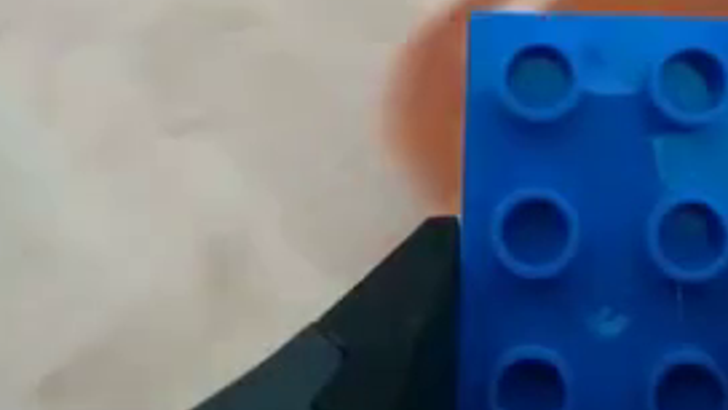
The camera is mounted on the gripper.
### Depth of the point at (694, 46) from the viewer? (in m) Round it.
approx. 0.08 m

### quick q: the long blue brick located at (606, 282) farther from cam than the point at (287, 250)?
no

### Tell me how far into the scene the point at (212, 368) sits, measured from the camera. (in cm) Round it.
approx. 28 cm

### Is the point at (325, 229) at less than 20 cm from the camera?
no

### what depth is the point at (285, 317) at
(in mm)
approx. 279 mm

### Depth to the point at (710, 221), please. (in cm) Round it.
approx. 8 cm

